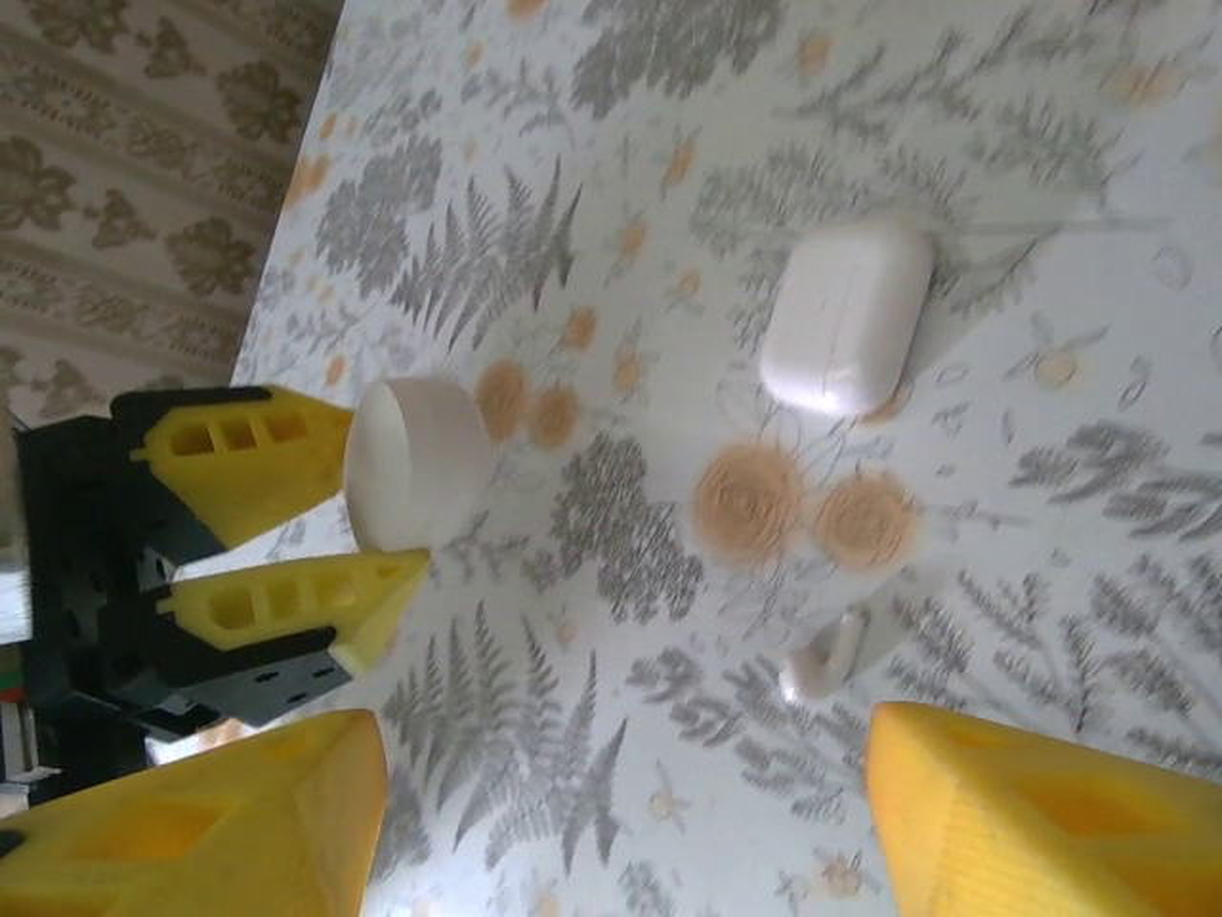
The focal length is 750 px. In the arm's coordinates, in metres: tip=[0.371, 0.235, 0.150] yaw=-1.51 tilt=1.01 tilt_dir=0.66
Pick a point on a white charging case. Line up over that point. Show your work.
White charging case: at (854, 285)
Where the gripper would land: (977, 723)
Offset right in the image ≈ -0.005 m
Offset up in the image ≈ 0.118 m
Image right, in the arm's axes = (cos(yaw), sin(yaw)) = (cos(-1.51), sin(-1.51)) = (0.061, -0.998)
Image up, in the arm's axes = (-sin(yaw), cos(yaw)) = (0.998, 0.061)
Move = offset right · image right + offset up · image up = -0.005 · (0.061, -0.998) + 0.118 · (0.998, 0.061) = (0.117, 0.012) m
Target = tip + move = (0.371, 0.235) + (0.117, 0.012) = (0.488, 0.247) m
Length of the move = √(0.117² + 0.012²) = 0.118 m
Already lined up (within 0.02 m)? 0.118 ≥ 0.02, so no
